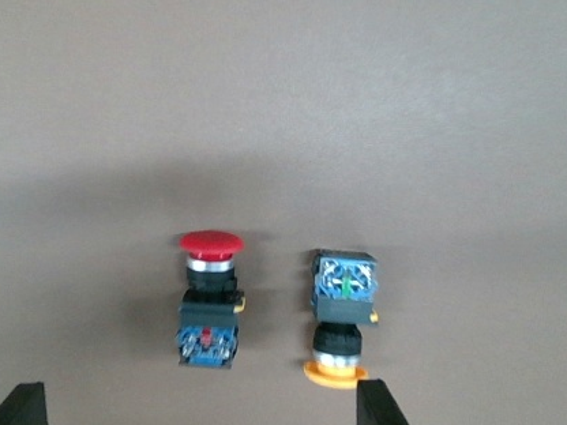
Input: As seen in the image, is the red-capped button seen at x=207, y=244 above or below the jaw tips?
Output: Above.
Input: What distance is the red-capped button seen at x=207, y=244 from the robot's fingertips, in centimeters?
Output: 15.1 centimeters.
